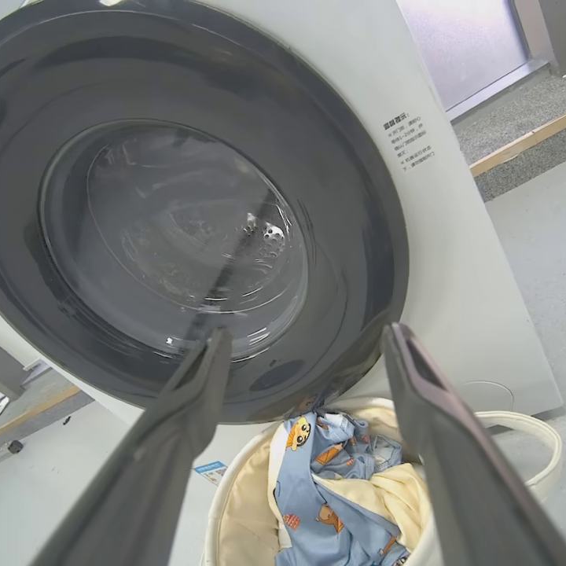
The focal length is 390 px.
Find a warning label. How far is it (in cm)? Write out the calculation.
Location: (405, 128)
Edges: (399, 114), (420, 164)
Size in the image = sqrt((420 - 399)^2 + (164 - 114)^2) = 54 px
Real size: about 4.8 cm
Depth = focal length * real size / size in the image = 390 * 4.8 / 54 = 34.7 cm
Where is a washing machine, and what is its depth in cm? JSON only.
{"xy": [146, 171], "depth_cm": 40.7}
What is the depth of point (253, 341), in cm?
50.3
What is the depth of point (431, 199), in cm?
37.4
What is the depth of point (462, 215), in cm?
38.1
